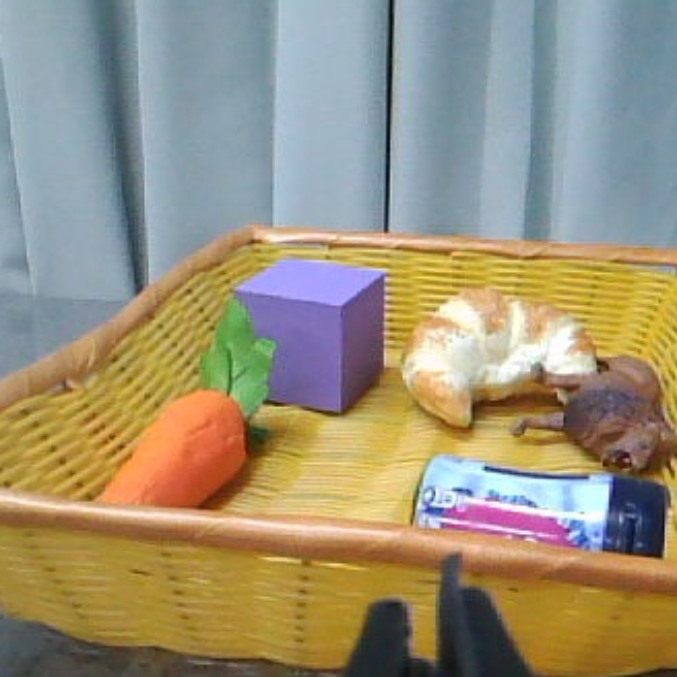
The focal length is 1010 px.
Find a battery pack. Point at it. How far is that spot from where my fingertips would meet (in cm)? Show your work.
Where the fingertips would meet: pixel (438, 675), depth ≈ 11.7 cm
Battery pack: pixel (541, 504), depth ≈ 31.8 cm
Ahead = object depth − fingertip depth = 31.8 − 11.7 = 20.1 cm
Right of the fingertips ≈ 3.7 cm
Down from the fingertips ≈ 0.2 cm
Straight-line distance = √(ahead² + right² + down²) = √(20.1² + 3.7² + 0.2²) = 20.4 cm
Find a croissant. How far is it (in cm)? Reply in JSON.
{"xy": [492, 349], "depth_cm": 51.0}
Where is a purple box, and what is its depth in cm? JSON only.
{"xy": [312, 333], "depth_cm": 49.9}
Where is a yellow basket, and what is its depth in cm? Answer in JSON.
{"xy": [358, 589], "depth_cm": 27.3}
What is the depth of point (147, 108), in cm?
75.2
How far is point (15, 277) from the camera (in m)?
0.813
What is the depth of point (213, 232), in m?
0.790
